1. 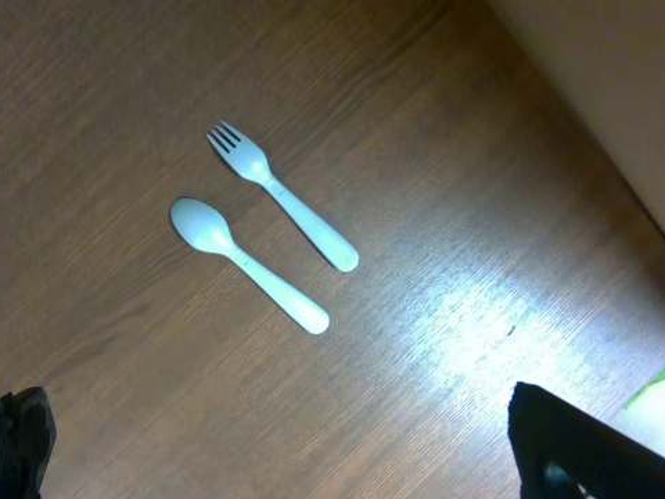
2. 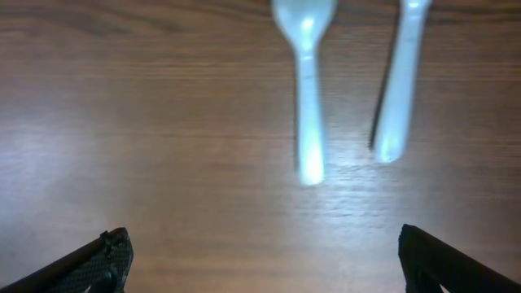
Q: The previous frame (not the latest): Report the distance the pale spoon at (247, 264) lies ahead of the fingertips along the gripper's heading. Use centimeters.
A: 26
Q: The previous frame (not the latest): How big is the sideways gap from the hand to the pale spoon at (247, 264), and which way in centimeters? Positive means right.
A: -2
